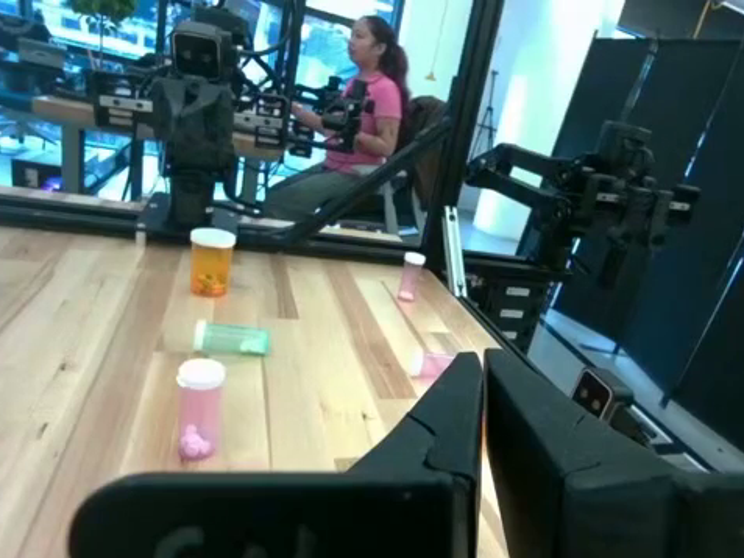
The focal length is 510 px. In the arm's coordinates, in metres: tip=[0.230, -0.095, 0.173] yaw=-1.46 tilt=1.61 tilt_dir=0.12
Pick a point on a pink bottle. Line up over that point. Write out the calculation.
Pink bottle: pixel (200, 373)
Where the gripper would land: below the picture
Gap right in the picture ≈ -0.131 m
Gap up in the picture ≈ 0.184 m
Picture right, in the arm's axes = (cos(yaw), sin(yaw)) = (cos(-1.46), sin(-1.46)) = (0.111, -0.994)
Picture up, in the arm's axes = (-sin(yaw), cos(yaw)) = (0.994, 0.111)
Move = gap right × picture right + gap up × picture up = -0.131 × (0.111, -0.994) + 0.184 × (0.994, 0.111) = (0.168, 0.151) m
Goal = tip + move = (0.230, -0.095) + (0.168, 0.151) = (0.398, 0.056) m
Length of the move = √(0.168² + 0.151²) = 0.226 m
Already lined up (within 0.02 m)? 0.226 ≥ 0.02, so no
